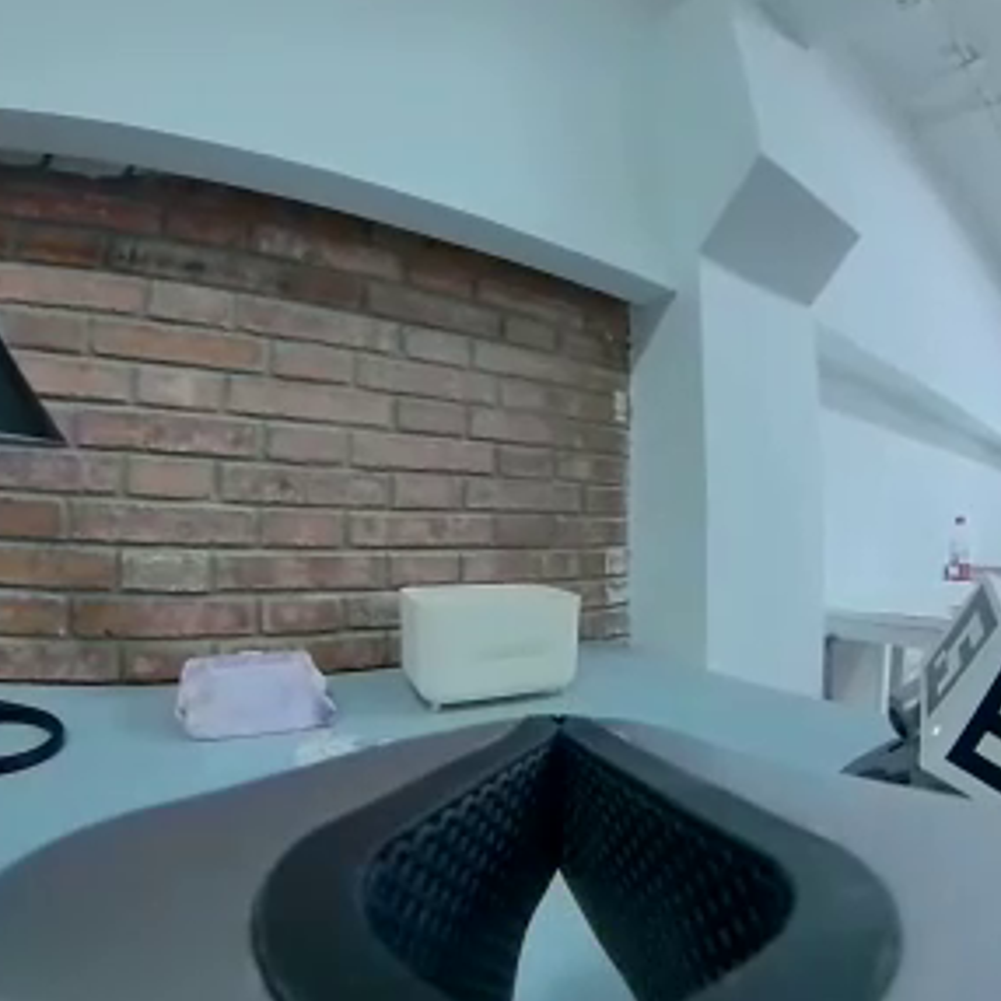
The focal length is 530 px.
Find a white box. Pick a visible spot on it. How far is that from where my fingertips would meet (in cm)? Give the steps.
Where the fingertips would meet: at (592, 701), depth ≈ 11.0 cm
White box: at (474, 642), depth ≈ 57.4 cm
Forward = object depth − fingertip depth = 57.4 − 11.0 = 46.4 cm
Right of the fingertips ≈ -10.0 cm
Down from the fingertips ≈ 15.4 cm
Straight-line distance = √(forward² + right² + down²) = √(46.4² + (-10.0)² + 15.4²) = 49.9 cm
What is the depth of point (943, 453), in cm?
223.4
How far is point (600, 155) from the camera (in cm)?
86.7
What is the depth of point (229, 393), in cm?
62.6
